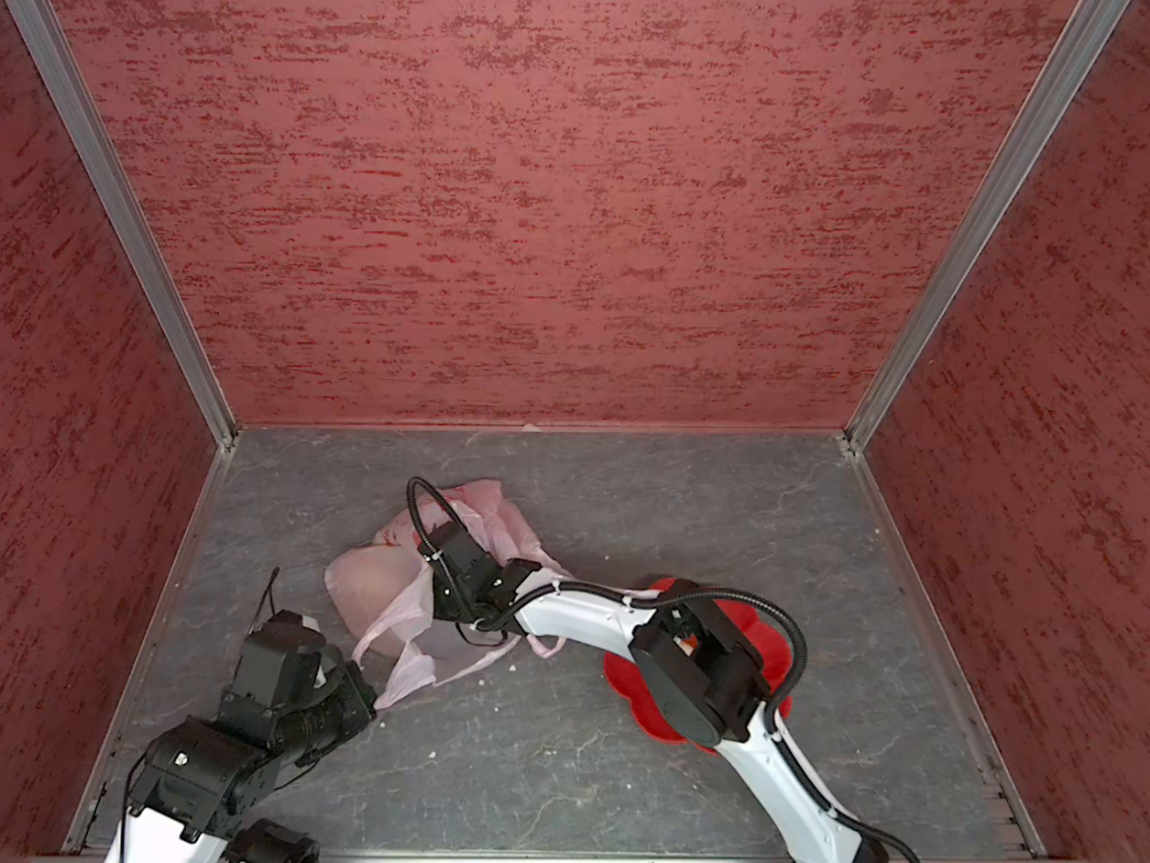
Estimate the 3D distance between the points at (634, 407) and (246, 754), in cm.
92.2
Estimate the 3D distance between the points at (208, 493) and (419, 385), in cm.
43.2
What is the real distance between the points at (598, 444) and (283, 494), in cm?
56.8
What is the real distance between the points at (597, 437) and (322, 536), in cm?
52.4
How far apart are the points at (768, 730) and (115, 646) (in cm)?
86.7
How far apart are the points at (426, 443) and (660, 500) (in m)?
0.43
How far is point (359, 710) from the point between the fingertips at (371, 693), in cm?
10.8
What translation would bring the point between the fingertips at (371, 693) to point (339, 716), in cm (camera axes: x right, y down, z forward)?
-0.8, -1.0, -10.8
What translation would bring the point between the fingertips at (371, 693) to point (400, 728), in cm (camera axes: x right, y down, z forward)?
1.1, 8.7, 13.3
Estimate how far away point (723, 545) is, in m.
1.08
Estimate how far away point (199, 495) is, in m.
1.20
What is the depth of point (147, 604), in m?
1.03
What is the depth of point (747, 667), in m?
0.62
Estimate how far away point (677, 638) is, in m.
0.64
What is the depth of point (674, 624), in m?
0.64
